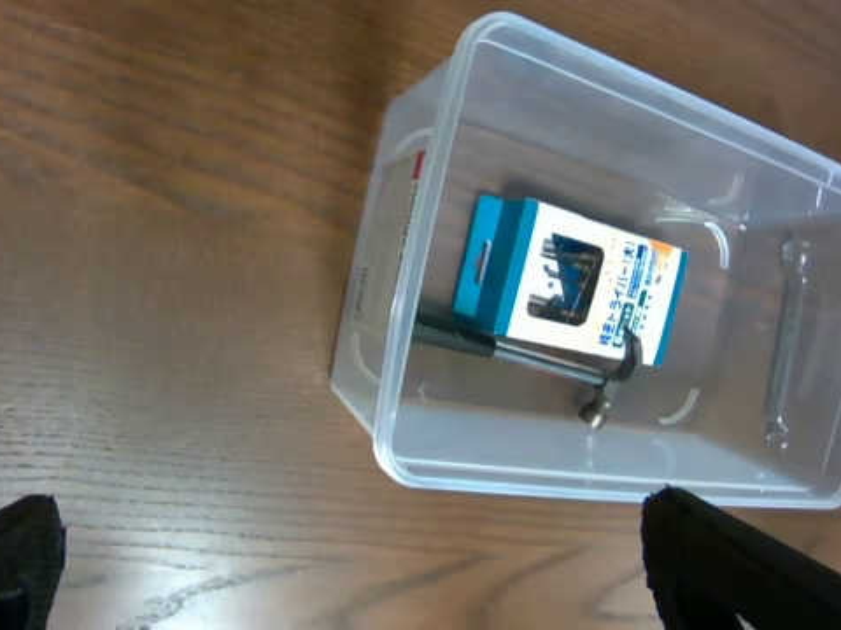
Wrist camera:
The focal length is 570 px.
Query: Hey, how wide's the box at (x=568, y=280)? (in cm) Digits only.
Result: 7.5
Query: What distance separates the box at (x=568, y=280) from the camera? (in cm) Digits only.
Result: 32.1
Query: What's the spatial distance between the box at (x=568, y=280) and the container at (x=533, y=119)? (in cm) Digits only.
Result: 9.2
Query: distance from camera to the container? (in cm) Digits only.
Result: 31.5
